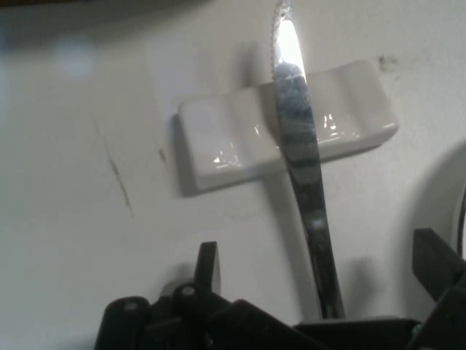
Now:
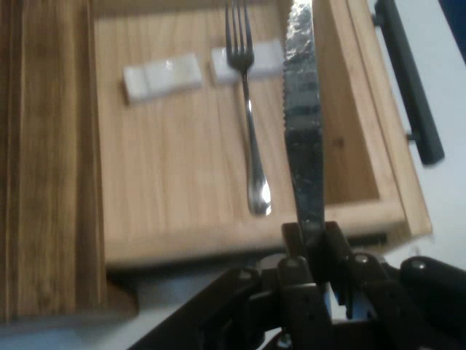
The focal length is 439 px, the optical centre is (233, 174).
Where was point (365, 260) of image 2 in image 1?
on the gripper
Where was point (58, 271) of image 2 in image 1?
out of view
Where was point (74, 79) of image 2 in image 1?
out of view
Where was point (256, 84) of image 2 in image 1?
out of view
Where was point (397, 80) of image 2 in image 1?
out of view
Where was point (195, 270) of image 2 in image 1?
out of view
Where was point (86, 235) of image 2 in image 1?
out of view
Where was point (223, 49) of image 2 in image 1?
out of view
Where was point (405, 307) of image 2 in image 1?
on the gripper
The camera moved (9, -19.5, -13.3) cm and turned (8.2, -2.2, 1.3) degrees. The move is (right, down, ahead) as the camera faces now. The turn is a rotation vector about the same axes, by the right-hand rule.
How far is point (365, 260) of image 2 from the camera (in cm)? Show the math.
In image 1: it moves with the camera, so can't triangulate
Depth by eye ~ 13.7 cm
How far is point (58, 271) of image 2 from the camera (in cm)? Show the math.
In image 1: out of view, so can't triangulate
Depth by eye ~ 27.3 cm
